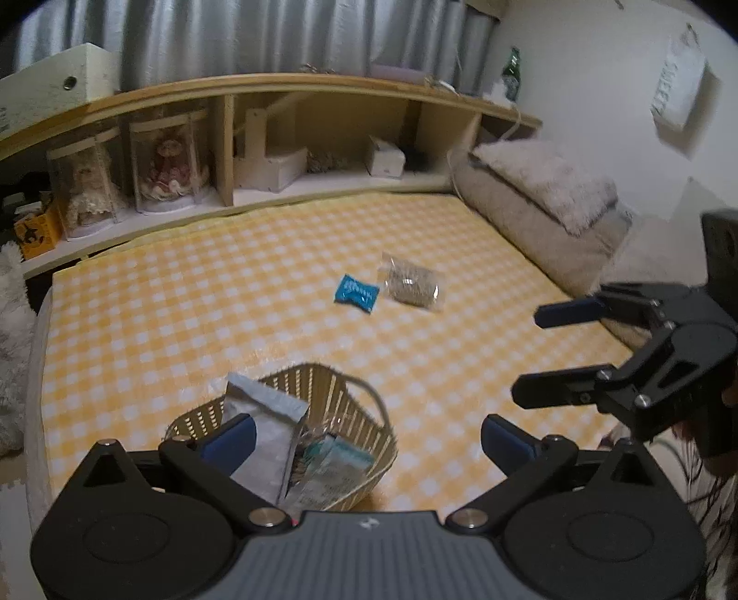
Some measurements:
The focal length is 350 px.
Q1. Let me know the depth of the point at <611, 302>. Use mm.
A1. ~195 millimetres

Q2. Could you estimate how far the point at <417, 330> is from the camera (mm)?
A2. ~549 millimetres

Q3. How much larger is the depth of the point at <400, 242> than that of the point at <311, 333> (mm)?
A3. ~215 millimetres

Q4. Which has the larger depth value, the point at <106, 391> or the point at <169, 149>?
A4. the point at <169, 149>

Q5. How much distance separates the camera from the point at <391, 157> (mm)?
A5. ~868 millimetres

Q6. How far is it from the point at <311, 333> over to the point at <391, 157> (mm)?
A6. ~635 millimetres

